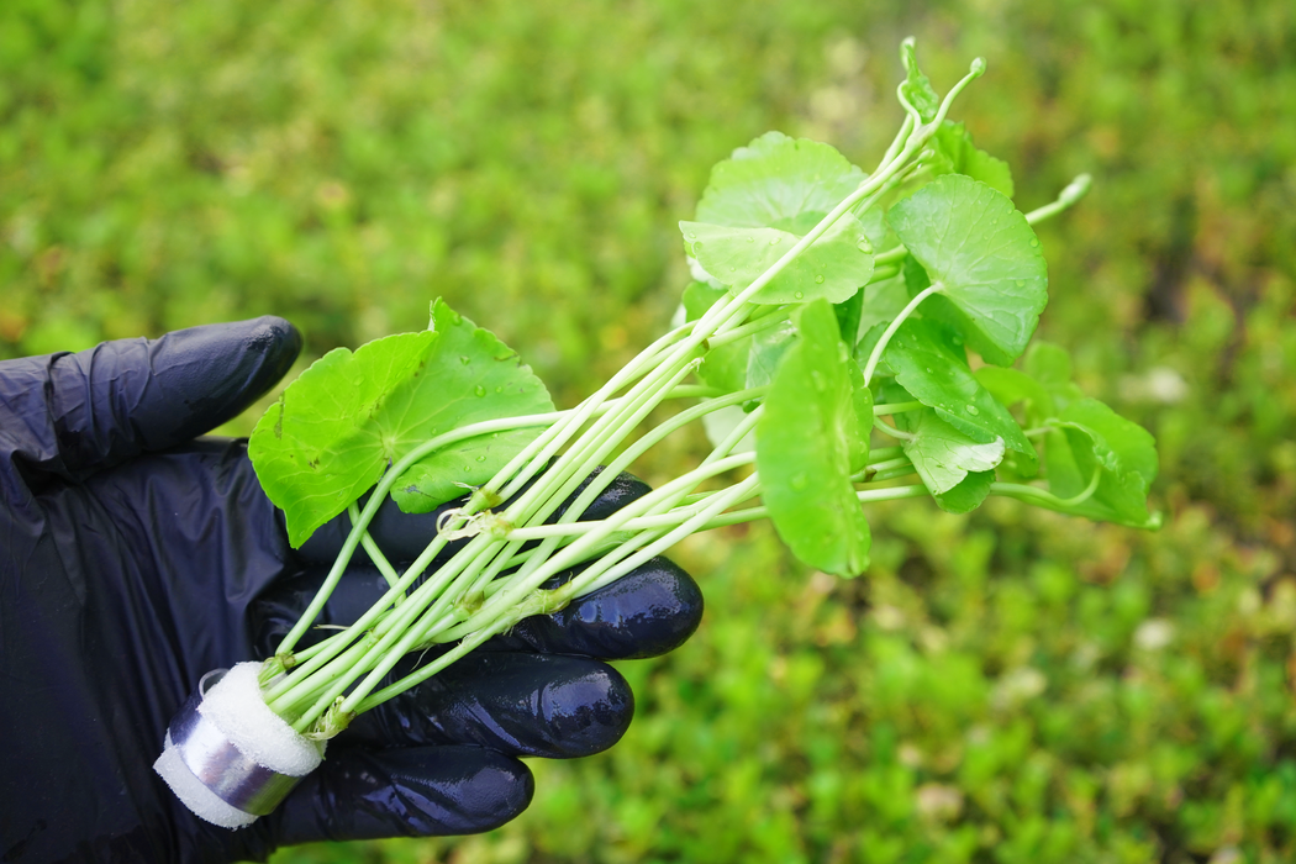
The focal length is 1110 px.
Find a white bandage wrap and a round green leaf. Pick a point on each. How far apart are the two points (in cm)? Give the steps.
White bandage wrap: at (233, 752), depth ≈ 20.5 cm
Round green leaf: at (393, 420), depth ≈ 21.3 cm
Difference across the image ≈ 6.7 cm
Depth difference = 21.3 - 20.5 = 0.8 cm
Distance = √(difference across the image² + depth difference²) = √(6.7² + 0.8²) = 6.7 cm
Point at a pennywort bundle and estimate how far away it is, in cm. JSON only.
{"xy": [742, 359], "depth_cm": 22.4}
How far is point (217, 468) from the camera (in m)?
0.247
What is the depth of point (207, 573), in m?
0.242
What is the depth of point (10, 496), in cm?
22.3
